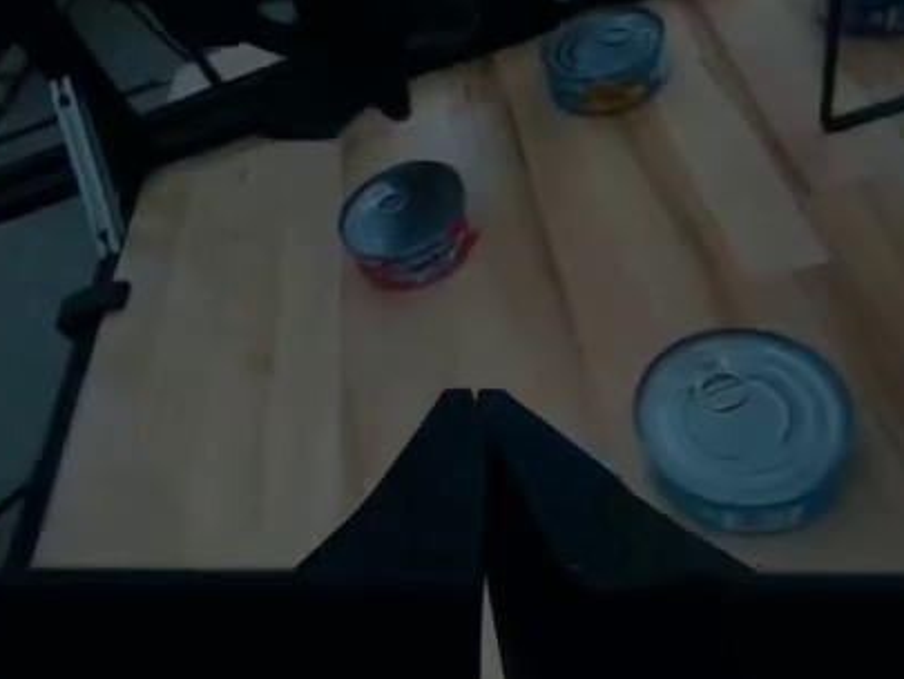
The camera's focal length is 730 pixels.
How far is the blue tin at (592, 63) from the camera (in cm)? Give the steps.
True size ≈ 8.0 cm
Endpoints: (546, 69), (666, 54)
Size in the image = √((666 − 546)² + (69 − 54)²) = 121 px
Distance = focal length × true size / size in the image = 730 × 8.0 / 121 = 48.3 cm
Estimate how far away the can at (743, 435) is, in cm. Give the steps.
True size ≈ 8.7 cm
Endpoints: (743, 331), (743, 532)
Size in the image = 532 − 331 = 201 px
Distance = focal length × true size / size in the image = 730 × 8.7 / 201 = 31.6 cm
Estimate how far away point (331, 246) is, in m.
0.51
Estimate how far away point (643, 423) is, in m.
0.32
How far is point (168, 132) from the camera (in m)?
0.67
